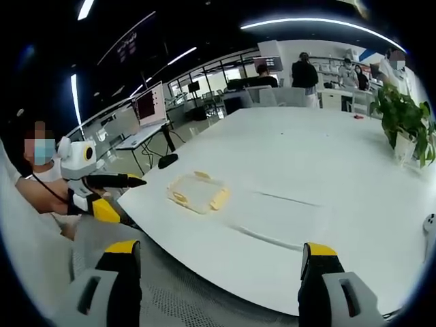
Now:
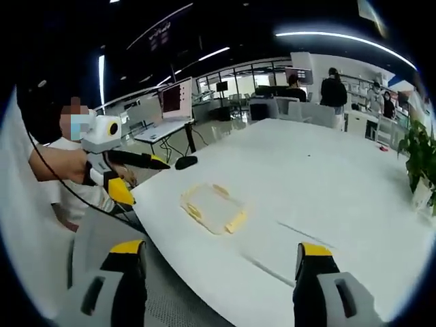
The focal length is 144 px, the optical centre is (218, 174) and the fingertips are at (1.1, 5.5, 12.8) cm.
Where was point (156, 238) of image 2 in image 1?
[148, 230]
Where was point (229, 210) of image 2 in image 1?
[212, 191]
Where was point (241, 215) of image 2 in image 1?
[224, 193]
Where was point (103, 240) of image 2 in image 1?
[100, 236]
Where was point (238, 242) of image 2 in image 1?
[223, 216]
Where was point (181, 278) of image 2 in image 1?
[176, 260]
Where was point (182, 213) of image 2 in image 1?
[169, 203]
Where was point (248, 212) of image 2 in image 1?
[231, 189]
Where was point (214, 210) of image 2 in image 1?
[199, 194]
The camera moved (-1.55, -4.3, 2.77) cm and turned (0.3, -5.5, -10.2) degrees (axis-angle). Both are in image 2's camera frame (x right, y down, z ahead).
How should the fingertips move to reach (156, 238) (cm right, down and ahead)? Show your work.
Match in image 1: (148, 230)
Lens distortion: too large to triangulate
Depth ≈ 30.1 cm
Right of the camera ≈ -15.2 cm
Down from the camera ≈ 15.7 cm
From the fingertips = (right, down, depth) - fingertips = (-15.2, 15.7, 30.1) - (1.1, 5.5, 12.8) = (-16.3, 10.2, 17.3) cm
Between the fingers? no
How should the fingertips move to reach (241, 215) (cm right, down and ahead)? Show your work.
Match in image 1: (224, 193)
Lens distortion: too large to triangulate
Depth ≈ 32.7 cm
Right of the camera ≈ 5.3 cm
Down from the camera ≈ 9.8 cm
From the fingertips = (right, down, depth) - fingertips = (5.3, 9.8, 32.7) - (1.1, 5.5, 12.8) = (4.2, 4.3, 19.9) cm
Between the fingers? no
